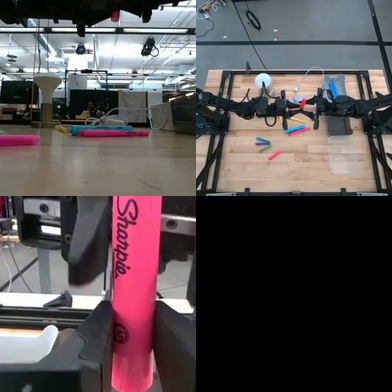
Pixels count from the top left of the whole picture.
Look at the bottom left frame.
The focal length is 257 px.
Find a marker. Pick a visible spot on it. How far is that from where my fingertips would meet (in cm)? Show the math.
Where the fingertips would meet: at (134, 315), depth ≈ 11.0 cm
Marker: at (134, 260), depth ≈ 8.9 cm
Forward = object depth − fingertip depth = 8.9 − 11.0 = -2.1 cm
Right of the fingertips ≈ -0.2 cm
Down from the fingertips ≈ -2.2 cm
Straight-line distance = √(forward² + right² + down²) = √((-2.1)² + (-0.2)² + (-2.2)²) = 3.0 cm
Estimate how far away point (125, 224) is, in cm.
8.8
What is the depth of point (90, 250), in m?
0.097
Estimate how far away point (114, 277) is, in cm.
9.4
